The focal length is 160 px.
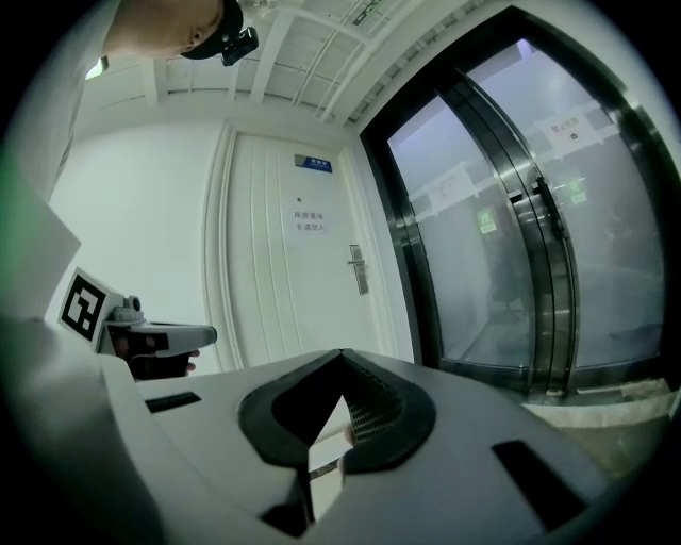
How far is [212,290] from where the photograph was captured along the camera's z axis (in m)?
0.589

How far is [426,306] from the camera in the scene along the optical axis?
1.149 meters

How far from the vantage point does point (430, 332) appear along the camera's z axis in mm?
1128

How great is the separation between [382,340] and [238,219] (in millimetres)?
1138

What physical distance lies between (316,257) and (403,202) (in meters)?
0.877

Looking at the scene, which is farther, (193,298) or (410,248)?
(410,248)

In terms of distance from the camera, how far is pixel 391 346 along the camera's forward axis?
101.3 cm

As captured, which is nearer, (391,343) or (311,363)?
(311,363)

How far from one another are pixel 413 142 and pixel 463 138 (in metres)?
0.438

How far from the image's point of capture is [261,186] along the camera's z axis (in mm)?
825

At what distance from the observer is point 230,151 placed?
0.725 meters

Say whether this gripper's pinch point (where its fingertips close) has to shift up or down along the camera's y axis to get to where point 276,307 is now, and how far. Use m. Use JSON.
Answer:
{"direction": "down", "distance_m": 0.131}

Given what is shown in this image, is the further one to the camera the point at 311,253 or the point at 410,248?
the point at 410,248

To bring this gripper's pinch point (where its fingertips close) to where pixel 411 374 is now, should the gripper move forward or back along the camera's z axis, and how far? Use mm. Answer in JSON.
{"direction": "back", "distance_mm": 38}

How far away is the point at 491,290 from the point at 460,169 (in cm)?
78.6

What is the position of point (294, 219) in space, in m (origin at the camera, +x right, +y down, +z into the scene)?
(-0.280, -0.295, 0.897)

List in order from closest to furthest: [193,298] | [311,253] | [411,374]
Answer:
[411,374], [193,298], [311,253]

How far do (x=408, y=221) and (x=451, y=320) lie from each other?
0.827 m

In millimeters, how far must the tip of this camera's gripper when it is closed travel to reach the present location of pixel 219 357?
751

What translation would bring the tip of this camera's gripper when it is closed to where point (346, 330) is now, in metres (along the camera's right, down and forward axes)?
(0.032, 0.306, 0.817)

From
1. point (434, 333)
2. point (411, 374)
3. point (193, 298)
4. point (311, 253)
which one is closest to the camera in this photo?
point (411, 374)

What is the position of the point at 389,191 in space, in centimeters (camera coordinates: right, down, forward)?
(41.3, -68.3, 127.7)

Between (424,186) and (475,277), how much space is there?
2.443ft

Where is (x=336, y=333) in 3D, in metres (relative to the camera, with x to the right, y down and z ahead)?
(-0.030, 0.365, 0.888)

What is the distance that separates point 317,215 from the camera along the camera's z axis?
0.984 metres

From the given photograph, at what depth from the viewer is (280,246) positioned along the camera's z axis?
82.8 centimetres

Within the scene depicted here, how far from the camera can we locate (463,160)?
773 mm
